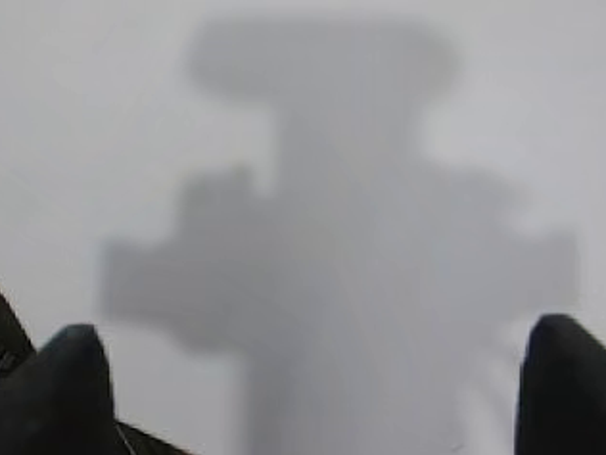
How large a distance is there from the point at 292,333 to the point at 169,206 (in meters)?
0.06

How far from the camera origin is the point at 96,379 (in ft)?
0.36

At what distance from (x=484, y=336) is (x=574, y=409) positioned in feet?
0.66

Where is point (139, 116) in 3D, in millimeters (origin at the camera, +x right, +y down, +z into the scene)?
(-53, -36, 307)

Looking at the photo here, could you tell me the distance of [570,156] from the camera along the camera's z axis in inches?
12.06

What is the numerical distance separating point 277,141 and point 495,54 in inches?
3.11

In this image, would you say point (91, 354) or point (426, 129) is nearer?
point (91, 354)

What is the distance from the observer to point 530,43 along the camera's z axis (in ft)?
1.02

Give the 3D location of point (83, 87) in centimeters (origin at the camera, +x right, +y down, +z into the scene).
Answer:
(-7.2, -4.6, 30.9)

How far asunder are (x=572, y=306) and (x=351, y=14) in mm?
120

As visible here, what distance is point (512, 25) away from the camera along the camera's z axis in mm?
313

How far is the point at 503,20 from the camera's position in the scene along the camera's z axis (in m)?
0.31

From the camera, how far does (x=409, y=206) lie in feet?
0.99

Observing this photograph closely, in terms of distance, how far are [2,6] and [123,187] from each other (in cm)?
7.3

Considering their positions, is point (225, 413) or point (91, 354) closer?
point (91, 354)

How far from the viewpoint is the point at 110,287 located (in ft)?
0.98

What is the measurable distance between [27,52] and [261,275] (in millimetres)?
106

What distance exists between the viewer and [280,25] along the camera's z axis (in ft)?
1.02

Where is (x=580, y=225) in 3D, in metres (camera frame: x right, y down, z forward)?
(0.090, -0.001, 0.303)

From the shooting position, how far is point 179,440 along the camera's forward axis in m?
0.29
